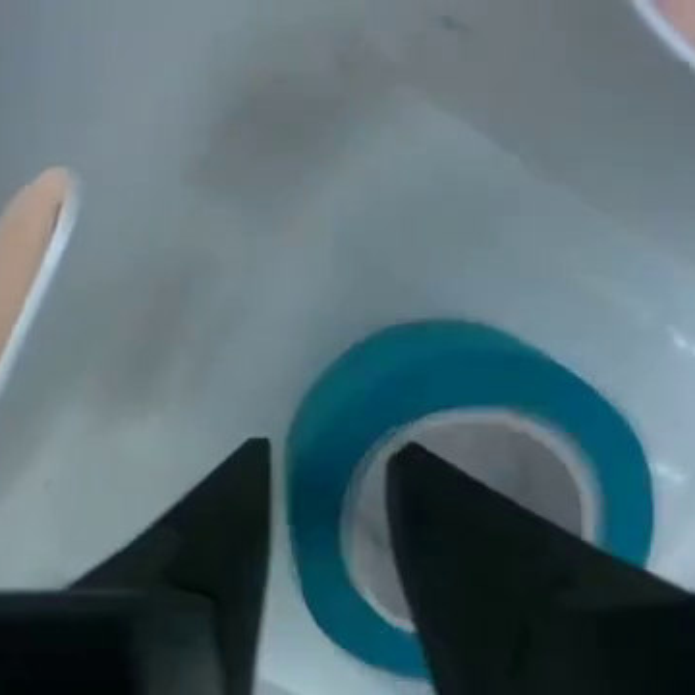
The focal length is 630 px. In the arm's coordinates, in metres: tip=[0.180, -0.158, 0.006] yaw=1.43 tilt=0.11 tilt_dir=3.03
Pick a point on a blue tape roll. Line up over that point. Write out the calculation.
Blue tape roll: pixel (429, 367)
Spot straight below the gripper: (334, 462)
Offset right in the picture ~ 0.015 m
Offset up in the picture ~ 0.017 m
Picture right, in the arm's axes = (cos(yaw), sin(yaw)) = (cos(1.43), sin(1.43)) = (0.140, 0.990)
Picture up, in the arm's axes = (-sin(yaw), cos(yaw)) = (-0.990, 0.140)
Move = offset right * picture right + offset up * picture up = 0.015 * (0.140, 0.990) + 0.017 * (-0.990, 0.140) = (-0.015, 0.017) m
New position = tip + move = (0.180, -0.158) + (-0.015, 0.017) = (0.165, -0.141) m
Length of the move = sqrt((-0.015)**2 + 0.017**2) = 0.023 m
Lined up before the move (within 0.02 m)? 0.023 >= 0.02, so no
